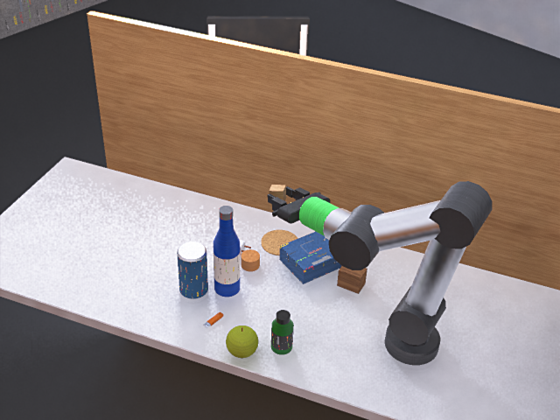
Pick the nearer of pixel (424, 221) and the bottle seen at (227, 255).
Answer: pixel (424, 221)
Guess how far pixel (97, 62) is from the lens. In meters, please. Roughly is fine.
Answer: 2.2
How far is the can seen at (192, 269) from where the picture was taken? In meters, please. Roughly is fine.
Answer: 1.7
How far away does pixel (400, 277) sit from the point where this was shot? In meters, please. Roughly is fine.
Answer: 1.9
